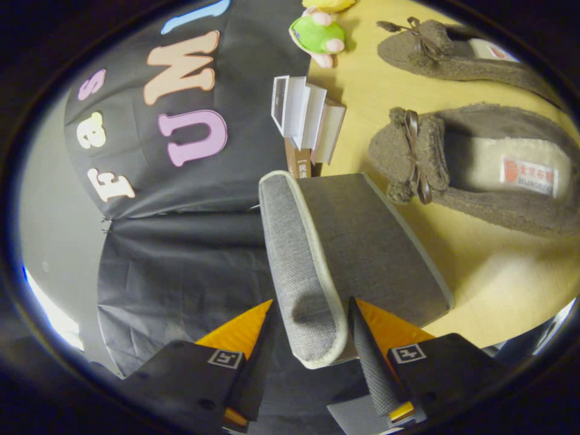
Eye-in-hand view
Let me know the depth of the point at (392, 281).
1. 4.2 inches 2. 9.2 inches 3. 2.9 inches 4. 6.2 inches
4
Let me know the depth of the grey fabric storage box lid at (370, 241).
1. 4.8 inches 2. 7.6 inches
2
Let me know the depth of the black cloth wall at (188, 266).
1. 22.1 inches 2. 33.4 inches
2
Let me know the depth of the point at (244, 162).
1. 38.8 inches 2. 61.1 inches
1
